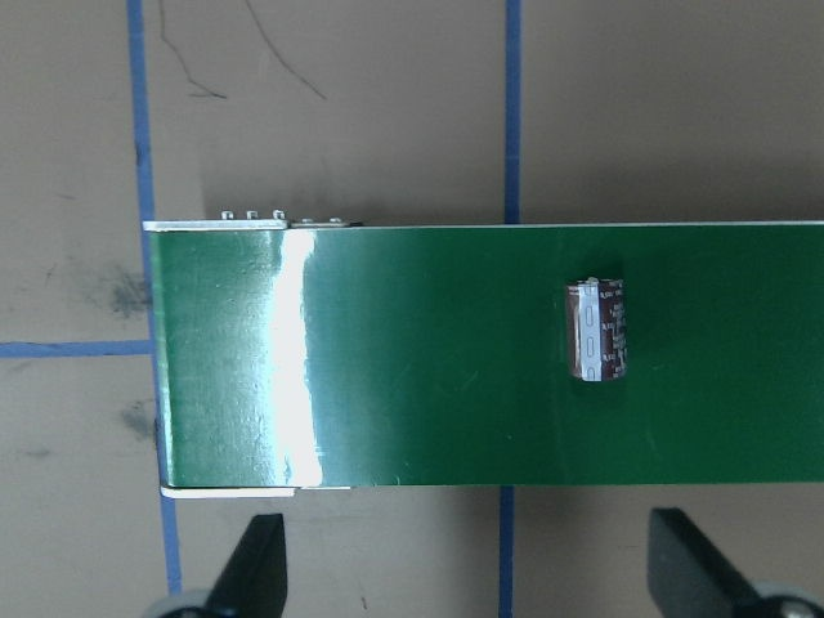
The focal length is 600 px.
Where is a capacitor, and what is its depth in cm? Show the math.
Location: (596, 321)
Endpoints: (594, 278), (598, 380)
Apparent size = √((598 - 594)² + (380 - 278)²) = 102 px
Real size ≈ 5.5 cm
Depth = focal length × real size / apparent size = 600 × 5.5 / 102 = 32.4 cm
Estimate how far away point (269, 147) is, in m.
0.392
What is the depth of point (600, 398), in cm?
34.3
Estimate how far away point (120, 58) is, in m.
0.385
